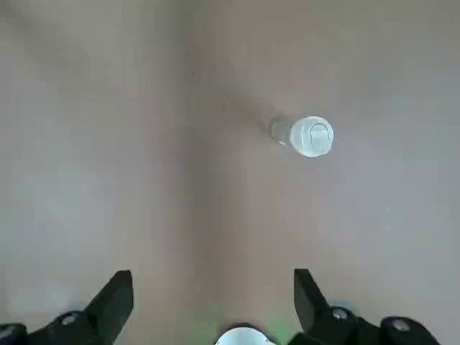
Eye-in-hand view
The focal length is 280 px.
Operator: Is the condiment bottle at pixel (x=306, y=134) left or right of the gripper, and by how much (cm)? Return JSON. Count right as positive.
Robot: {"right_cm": 11.5}
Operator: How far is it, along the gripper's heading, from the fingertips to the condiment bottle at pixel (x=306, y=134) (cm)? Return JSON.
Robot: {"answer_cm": 25.2}
